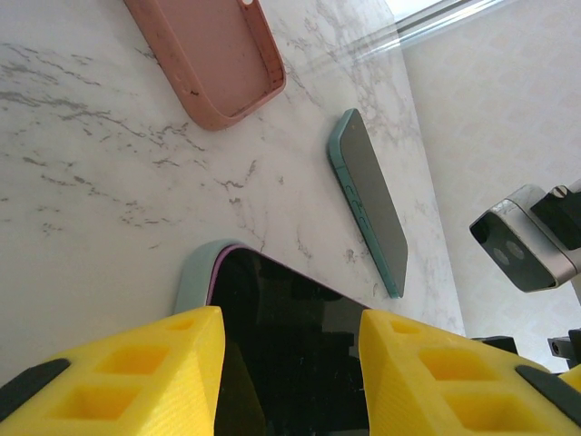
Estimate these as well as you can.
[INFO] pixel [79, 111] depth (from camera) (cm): 9.2
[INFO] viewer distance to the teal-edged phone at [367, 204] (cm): 25.0
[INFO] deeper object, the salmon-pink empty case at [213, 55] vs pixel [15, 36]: salmon-pink empty case at [213, 55]
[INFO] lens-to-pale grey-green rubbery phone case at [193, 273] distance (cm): 10.7
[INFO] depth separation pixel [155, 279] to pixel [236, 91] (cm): 5.1
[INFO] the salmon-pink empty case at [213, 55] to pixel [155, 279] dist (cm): 9.3
